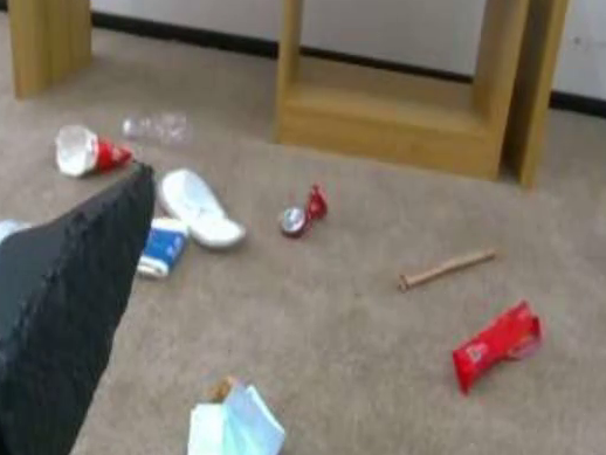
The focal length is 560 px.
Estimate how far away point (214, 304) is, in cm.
93.1
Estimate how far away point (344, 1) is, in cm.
199.0
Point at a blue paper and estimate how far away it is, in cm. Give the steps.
Position in the image: (229, 441)
Endpoints: (188, 437), (282, 445)
Apparent span = sqrt((282 - 188)^2 + (445 - 437)^2) = 94 px
Actual span: about 11.5 cm
Depth = focal length * actual span / apparent span = 560 * 11.5 / 94 = 68.5 cm
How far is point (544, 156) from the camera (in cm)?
167.2
